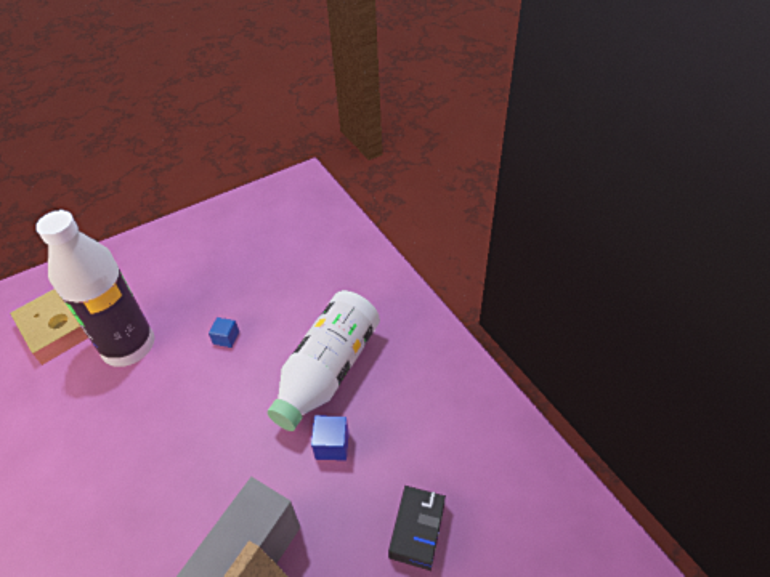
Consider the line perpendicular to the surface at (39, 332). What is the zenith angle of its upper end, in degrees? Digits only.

1

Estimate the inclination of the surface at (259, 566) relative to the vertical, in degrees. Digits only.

26

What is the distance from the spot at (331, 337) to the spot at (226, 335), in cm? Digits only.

12.2

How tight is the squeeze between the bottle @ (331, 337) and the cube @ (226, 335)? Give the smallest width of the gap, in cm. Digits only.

8.0

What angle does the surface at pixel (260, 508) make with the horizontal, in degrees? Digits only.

0

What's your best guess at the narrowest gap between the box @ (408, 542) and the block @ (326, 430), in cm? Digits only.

6.0

